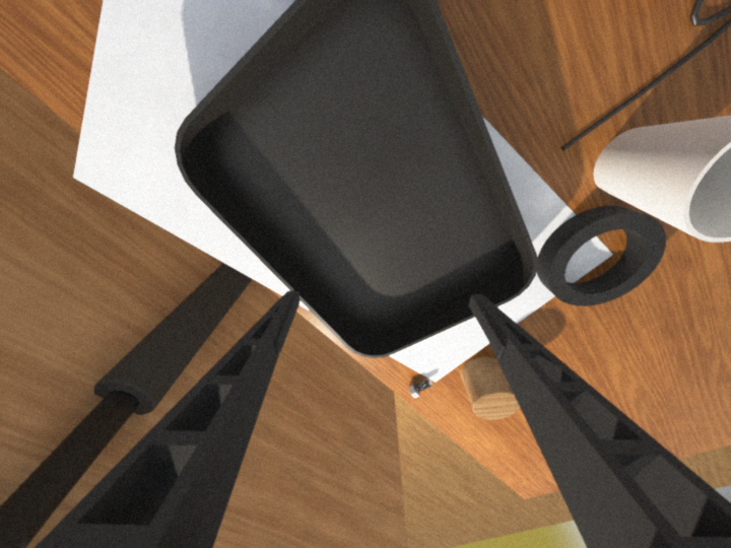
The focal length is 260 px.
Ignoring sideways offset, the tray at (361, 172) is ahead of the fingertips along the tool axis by 0.151 meters.
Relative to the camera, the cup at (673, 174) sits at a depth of 0.172 meters.
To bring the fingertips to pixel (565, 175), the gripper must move 0.180 meters right, 0.038 meters up and 0.153 meters forward.
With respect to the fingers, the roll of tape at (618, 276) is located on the right.
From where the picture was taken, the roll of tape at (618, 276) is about 0.287 meters away.
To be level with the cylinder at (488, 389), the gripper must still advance 0.105 meters.
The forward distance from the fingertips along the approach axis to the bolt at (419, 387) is 0.145 meters.
